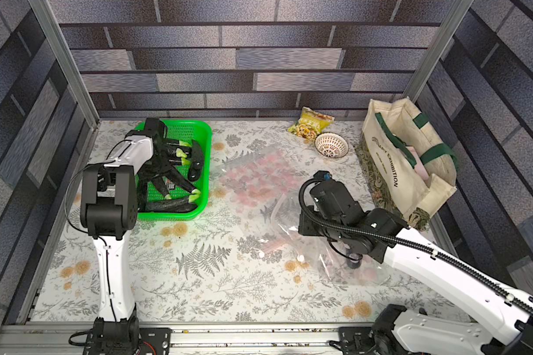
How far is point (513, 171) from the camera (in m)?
0.75
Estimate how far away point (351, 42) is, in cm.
103.3
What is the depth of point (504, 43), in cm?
77.6
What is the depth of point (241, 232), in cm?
94.4
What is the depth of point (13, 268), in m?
0.82
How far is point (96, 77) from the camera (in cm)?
112.1
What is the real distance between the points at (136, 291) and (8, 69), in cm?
65.5
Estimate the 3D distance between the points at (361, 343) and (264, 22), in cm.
90.5
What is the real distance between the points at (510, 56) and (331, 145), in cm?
52.5
